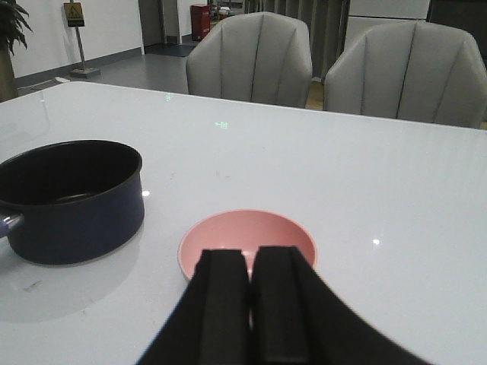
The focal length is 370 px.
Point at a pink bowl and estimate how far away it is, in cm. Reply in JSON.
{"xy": [246, 230], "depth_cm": 42.9}
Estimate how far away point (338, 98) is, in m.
1.248
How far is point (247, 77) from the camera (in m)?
1.471
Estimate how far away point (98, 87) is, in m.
1.083
